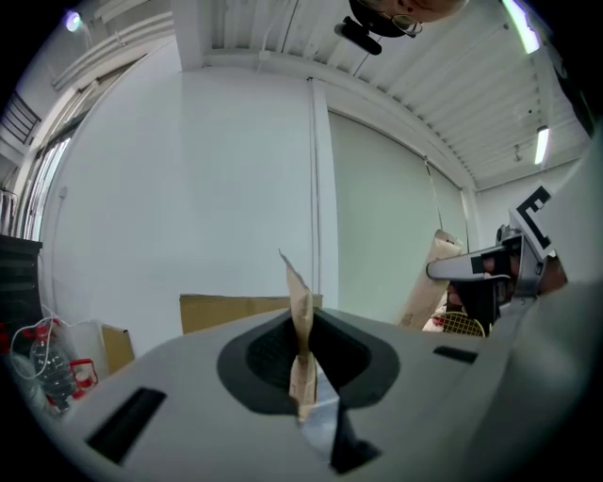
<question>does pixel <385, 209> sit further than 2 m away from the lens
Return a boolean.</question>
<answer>False</answer>
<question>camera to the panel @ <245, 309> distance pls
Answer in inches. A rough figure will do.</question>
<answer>21 in.</answer>
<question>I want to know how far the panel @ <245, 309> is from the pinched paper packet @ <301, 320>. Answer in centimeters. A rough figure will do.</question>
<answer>55 cm.</answer>
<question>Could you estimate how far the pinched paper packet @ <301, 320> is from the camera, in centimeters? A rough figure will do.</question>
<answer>9 cm.</answer>
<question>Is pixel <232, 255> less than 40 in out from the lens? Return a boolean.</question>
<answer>True</answer>
